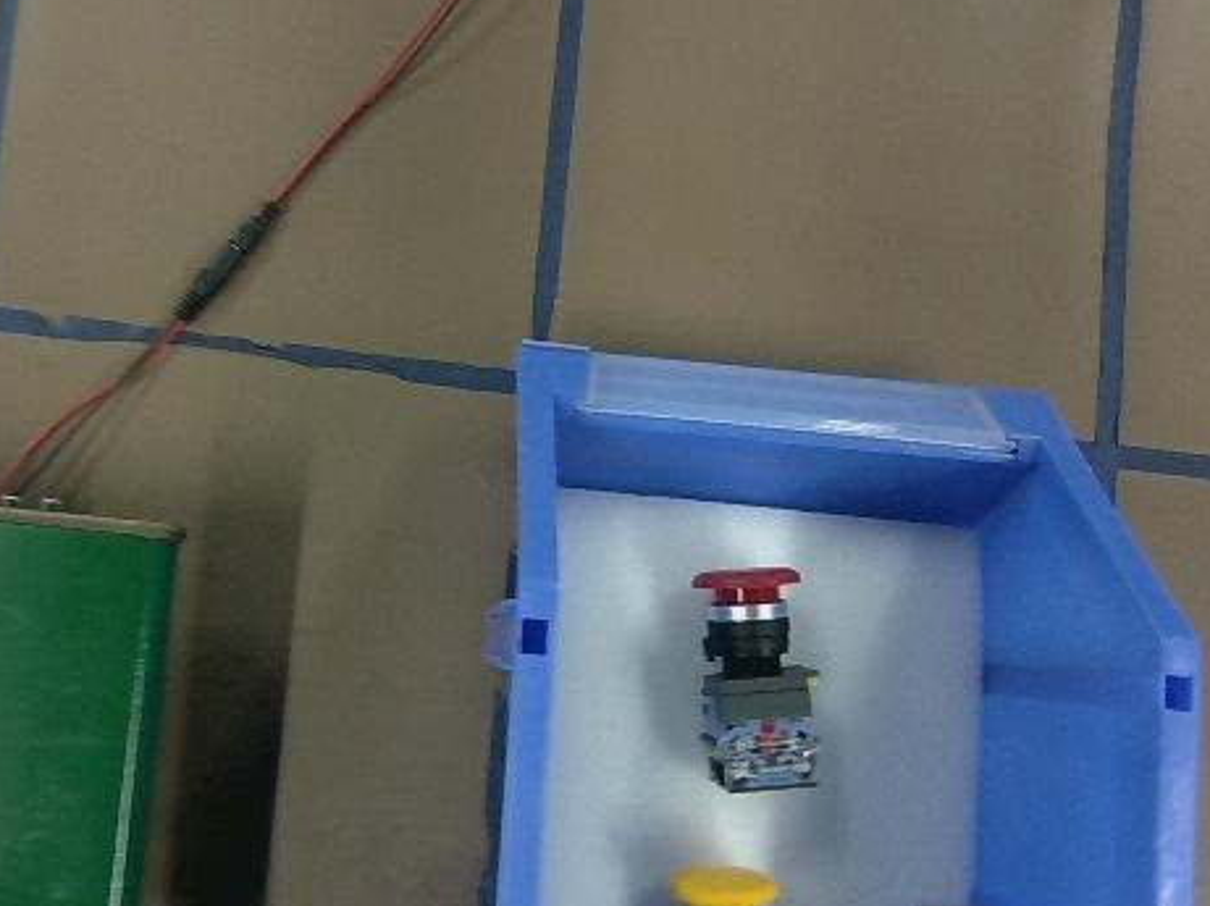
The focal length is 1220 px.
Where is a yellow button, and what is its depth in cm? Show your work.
Pixel: (709, 891)
Endpoints: (673, 894), (778, 894)
Size in the image = 778 - 673 = 105 px
Actual size ~ 3.6 cm
Distance = focal length * actual size / size in the image = 1220 * 3.6 / 105 = 41.8 cm
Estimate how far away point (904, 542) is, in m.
0.47
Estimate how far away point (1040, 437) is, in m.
0.44
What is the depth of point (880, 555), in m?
0.47
